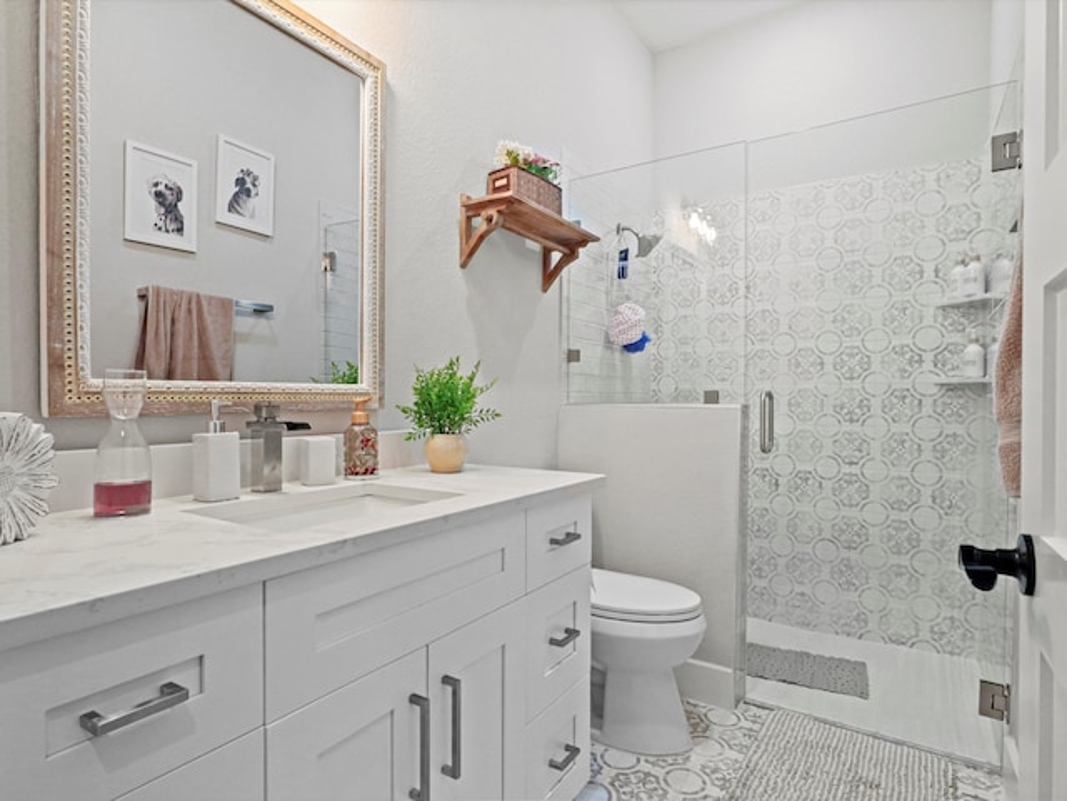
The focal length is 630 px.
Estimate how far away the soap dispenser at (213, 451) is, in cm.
119.8
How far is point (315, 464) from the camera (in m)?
1.422
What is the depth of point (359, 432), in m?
1.541
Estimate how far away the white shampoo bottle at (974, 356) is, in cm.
217.6
